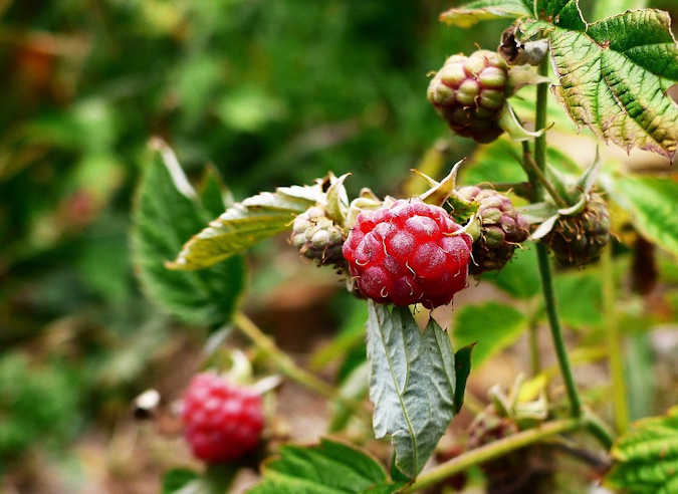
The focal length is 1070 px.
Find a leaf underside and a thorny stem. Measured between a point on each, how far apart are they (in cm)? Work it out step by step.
Leaf underside: pixel (409, 384), depth: about 14.5 cm
Thorny stem: pixel (545, 254), depth: about 16.2 cm
Difference across the image: about 2.8 cm
Depth difference = 16.2 - 14.5 = 1.7 cm
Straight-line distance = sqrt(difference across the image^2 + depth difference^2) = sqrt(2.8^2 + 1.7^2) = 3.3 cm
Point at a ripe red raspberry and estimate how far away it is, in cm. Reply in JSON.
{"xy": [408, 254], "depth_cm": 14.5}
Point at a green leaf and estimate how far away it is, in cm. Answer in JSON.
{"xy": [168, 238], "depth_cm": 21.8}
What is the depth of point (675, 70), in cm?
14.6
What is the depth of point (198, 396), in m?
0.218
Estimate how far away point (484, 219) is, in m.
0.148
